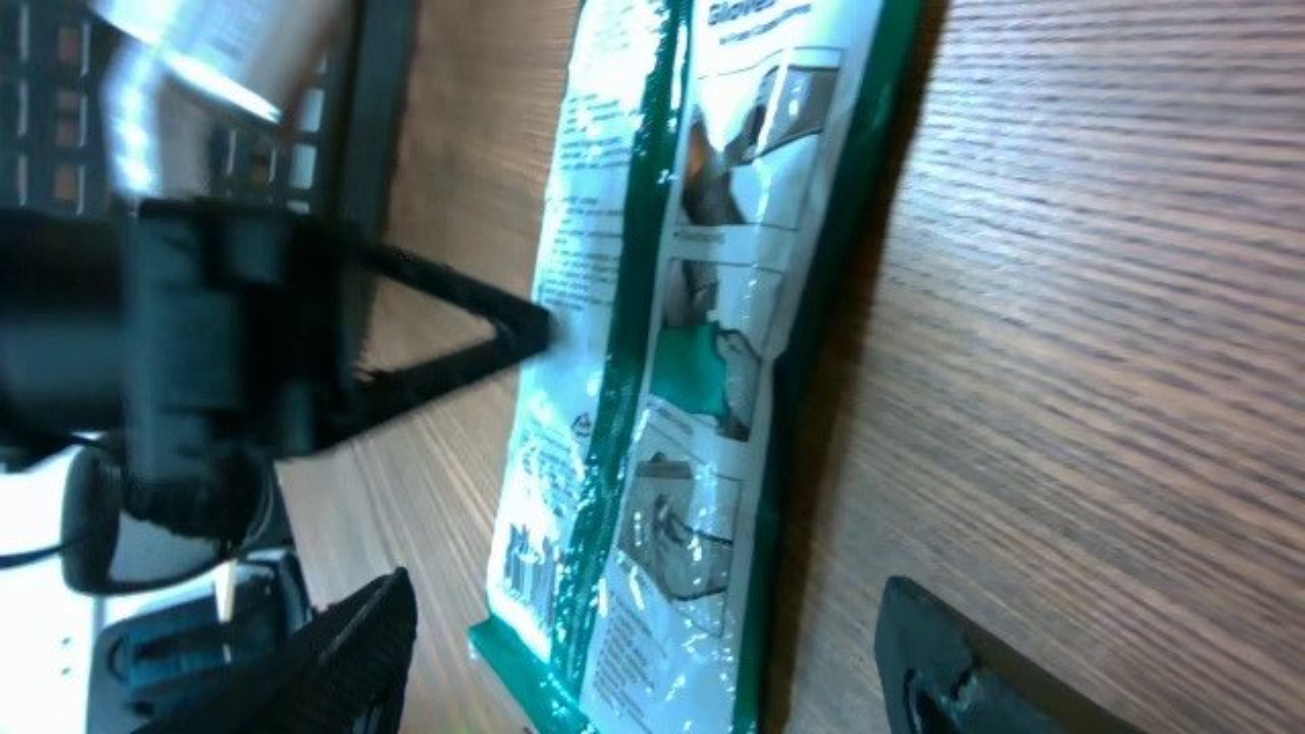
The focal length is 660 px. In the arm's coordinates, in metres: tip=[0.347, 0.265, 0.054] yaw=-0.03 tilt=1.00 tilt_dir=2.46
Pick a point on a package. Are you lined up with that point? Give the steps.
Package: at (726, 102)
Spot straight below the gripper: (895, 558)
Error right in the picture ≈ -0.032 m
Error up in the picture ≈ 0.106 m
Picture right, in the arm's axes = (cos(yaw), sin(yaw)) = (cos(-0.03), sin(-0.03)) = (1.000, -0.030)
Picture up, in the arm's axes = (-sin(yaw), cos(yaw)) = (0.030, 1.000)
Move = error right * picture right + error up * picture up = -0.032 * (1.000, -0.030) + 0.106 * (0.030, 1.000) = (-0.029, 0.107) m
Target = tip + move = (0.347, 0.265) + (-0.029, 0.107) = (0.318, 0.372) m
Length of the move = sqrt((-0.029)^2 + 0.107^2) = 0.111 m
Lined up (within 0.02 m)? 0.111 >= 0.02, so no
